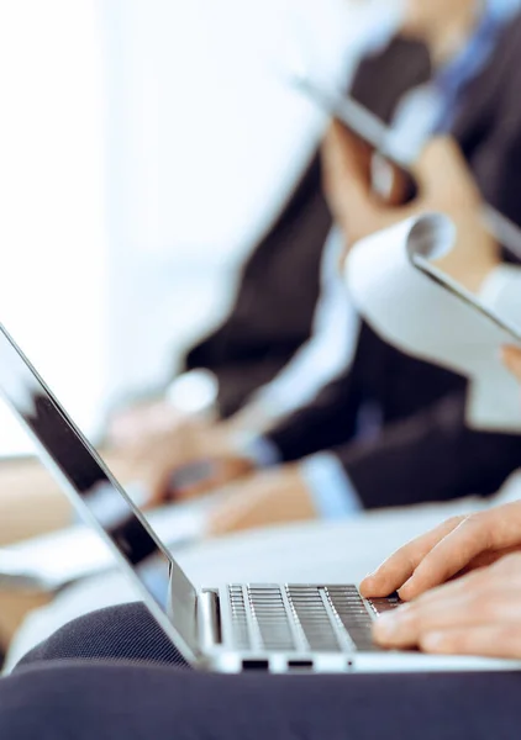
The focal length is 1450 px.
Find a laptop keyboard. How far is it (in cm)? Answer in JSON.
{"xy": [304, 618], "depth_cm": 89.8}
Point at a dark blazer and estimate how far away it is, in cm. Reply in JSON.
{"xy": [293, 254], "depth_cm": 209.0}
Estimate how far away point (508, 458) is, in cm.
152.0
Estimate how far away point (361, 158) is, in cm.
138.1
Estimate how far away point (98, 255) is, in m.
2.770
